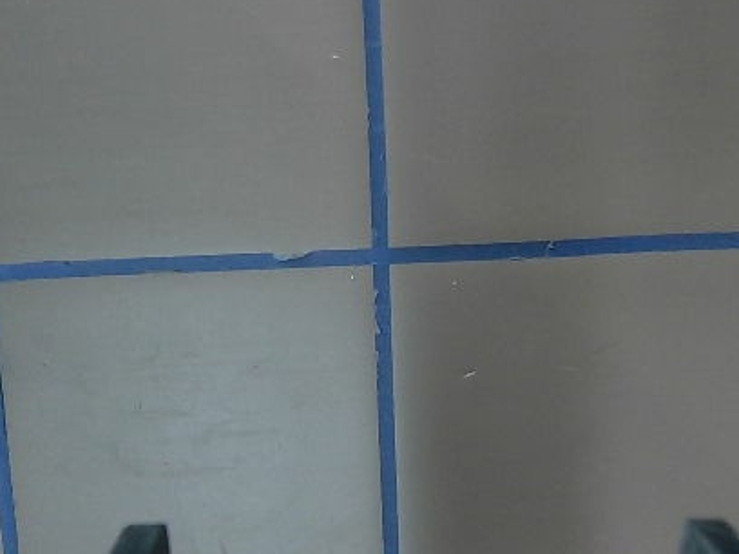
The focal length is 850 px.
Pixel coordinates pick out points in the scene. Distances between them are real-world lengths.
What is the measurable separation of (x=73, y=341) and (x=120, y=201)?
0.09m

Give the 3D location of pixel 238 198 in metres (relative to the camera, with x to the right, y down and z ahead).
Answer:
(-0.077, -0.046, 0.500)

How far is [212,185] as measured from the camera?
0.50 meters

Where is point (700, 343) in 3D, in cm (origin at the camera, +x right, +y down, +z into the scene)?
(19.5, 3.9, 50.0)

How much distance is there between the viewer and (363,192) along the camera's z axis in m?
0.50

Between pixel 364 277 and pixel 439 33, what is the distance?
5.72 inches

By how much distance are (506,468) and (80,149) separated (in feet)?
1.03

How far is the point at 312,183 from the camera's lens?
49.8 cm

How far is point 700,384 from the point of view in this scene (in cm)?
50.1

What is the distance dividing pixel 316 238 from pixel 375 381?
0.303ft

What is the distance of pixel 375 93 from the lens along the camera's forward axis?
0.49 metres

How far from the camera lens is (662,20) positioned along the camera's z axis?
48.9 centimetres

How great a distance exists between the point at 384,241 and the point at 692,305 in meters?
0.18

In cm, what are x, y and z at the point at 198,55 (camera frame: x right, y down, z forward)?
(-9.8, -12.7, 49.5)

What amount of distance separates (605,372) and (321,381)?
0.556 ft

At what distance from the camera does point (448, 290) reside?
0.50 meters

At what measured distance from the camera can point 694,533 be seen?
0.14 m

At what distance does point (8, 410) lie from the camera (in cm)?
51.1
